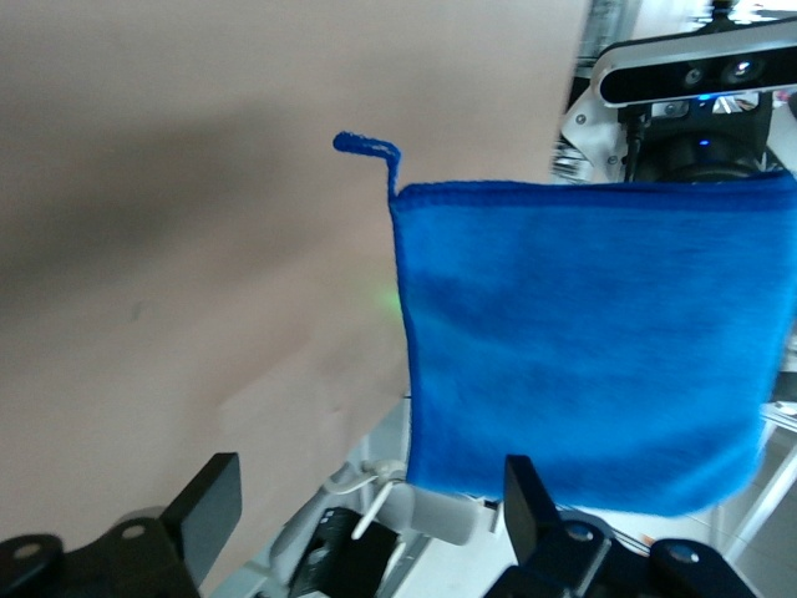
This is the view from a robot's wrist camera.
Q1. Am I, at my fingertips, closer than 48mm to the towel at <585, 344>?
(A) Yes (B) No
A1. B

